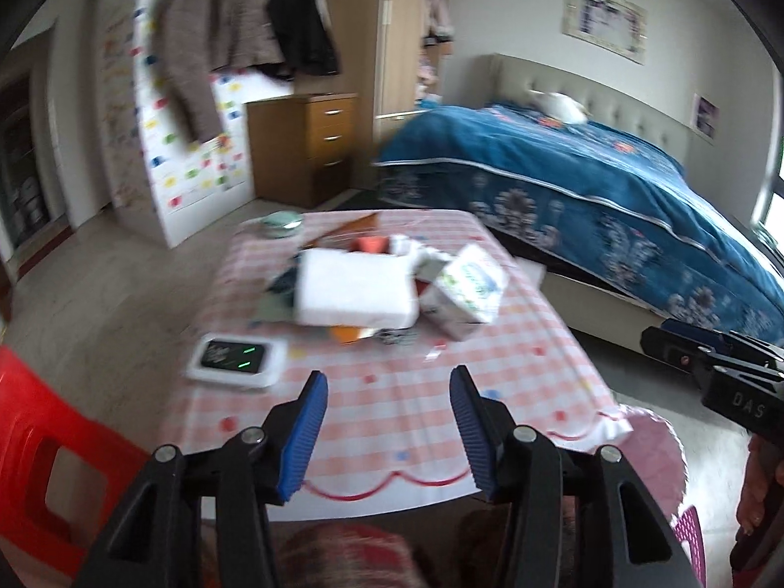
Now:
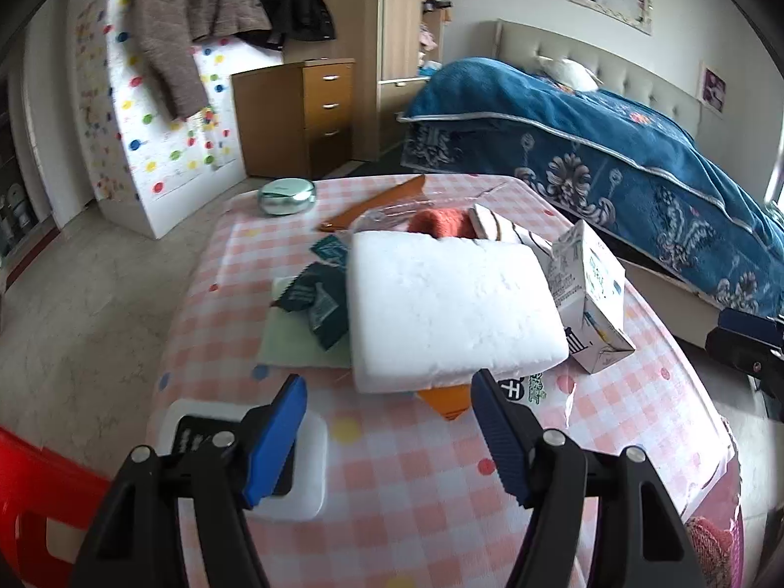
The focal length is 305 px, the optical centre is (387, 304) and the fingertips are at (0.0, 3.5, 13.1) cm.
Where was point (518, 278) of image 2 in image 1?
[389, 275]
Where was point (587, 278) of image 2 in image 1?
[447, 277]
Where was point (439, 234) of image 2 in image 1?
[364, 252]
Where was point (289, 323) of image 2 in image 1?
[274, 300]
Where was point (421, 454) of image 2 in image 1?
[335, 367]
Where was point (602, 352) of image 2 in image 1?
[457, 323]
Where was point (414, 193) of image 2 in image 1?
[368, 226]
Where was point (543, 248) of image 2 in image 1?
[442, 263]
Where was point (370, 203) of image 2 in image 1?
[338, 231]
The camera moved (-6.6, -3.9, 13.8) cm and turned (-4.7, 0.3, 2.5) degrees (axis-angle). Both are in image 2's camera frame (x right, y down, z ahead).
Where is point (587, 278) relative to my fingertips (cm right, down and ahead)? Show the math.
In image 1: (447, 277)
Lens distortion: too large to triangulate
Estimated depth ≈ 15.6 cm
Right of the camera ≈ 12.1 cm
Down from the camera ≈ -1.6 cm
Offset = (right, down, depth) - fingertips = (12.1, -1.6, 15.6) - (0.0, 3.5, 13.1) = (12.1, -5.1, 2.5) cm
Would the fingertips close on that exact spot? no
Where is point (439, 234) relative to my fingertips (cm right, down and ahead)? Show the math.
In image 1: (364, 252)
Lens distortion: small
With the camera's turn undone = (364, 252) rotated by (4.7, -0.3, -2.5) degrees = (359, 227)
Shift in x = 359 - 439 = -80 px
Pixels from centre = 359 - 387 = -28 px
Depth = (focal length × move right - pixels from centre × move ahead) / shift = (305 × (-6.6) - (-28) × 13.8) / (-80) = (-2013 - (-386.4)) / (-80) = -1626.6 / (-80) = 20.3 cm
Right of the camera ≈ 3.5 cm
Down from the camera ≈ -4.8 cm
Offset = (right, down, depth) - fingertips = (3.5, -4.8, 20.3) - (0.0, 3.5, 13.1) = (3.5, -8.3, 7.2) cm
Would the fingertips close on that exact spot? no
